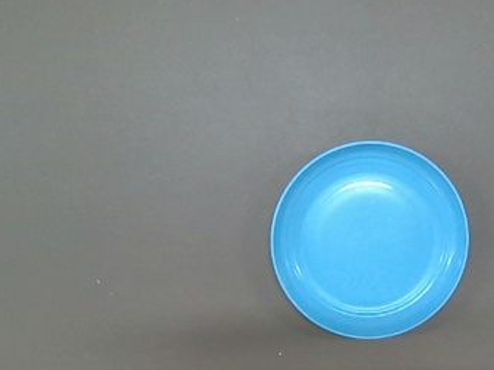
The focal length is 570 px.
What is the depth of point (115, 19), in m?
0.554
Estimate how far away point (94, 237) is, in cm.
58.7
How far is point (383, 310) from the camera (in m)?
0.590
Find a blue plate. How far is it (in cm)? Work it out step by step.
Pixel: (370, 234)
Opposite edges: (299, 310), (439, 170)
Apparent size = √((439 - 299)² + (310 - 170)²) = 198 px
True size ≈ 19.6 cm
Depth = focal length × true size / apparent size = 570 × 19.6 / 198 = 56.4 cm
